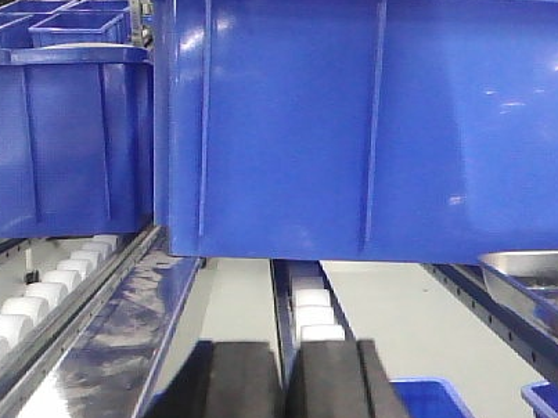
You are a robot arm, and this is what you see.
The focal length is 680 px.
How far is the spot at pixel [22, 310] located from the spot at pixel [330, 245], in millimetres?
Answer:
About 211 mm apart.
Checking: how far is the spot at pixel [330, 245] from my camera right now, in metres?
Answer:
Approximately 0.428 m.
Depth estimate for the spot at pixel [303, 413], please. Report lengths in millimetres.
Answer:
That's 86 mm.
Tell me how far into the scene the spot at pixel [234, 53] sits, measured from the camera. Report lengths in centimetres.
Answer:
Maybe 39.8 cm.
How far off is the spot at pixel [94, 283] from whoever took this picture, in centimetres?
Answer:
It's about 56.6 cm away.
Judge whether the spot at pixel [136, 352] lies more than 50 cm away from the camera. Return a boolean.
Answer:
false
